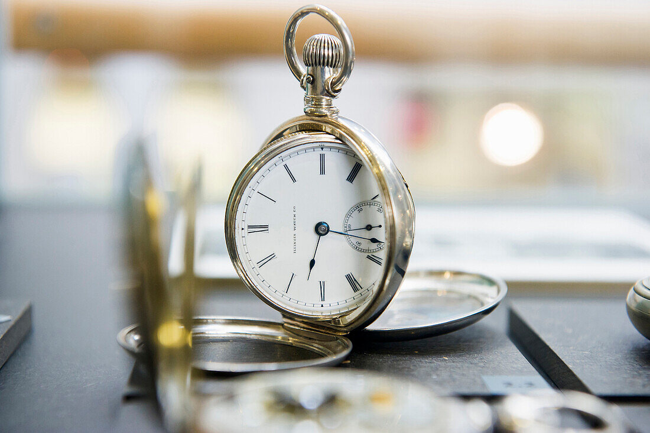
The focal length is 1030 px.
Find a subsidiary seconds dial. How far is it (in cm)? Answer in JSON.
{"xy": [364, 226], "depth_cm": 25.7}
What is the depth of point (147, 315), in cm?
21.9
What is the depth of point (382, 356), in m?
0.257
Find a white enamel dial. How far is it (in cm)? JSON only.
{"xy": [311, 229], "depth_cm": 26.0}
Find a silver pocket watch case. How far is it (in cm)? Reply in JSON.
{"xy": [398, 221], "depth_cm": 24.9}
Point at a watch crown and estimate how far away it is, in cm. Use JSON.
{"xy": [323, 51], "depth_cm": 25.6}
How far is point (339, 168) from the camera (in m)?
0.258
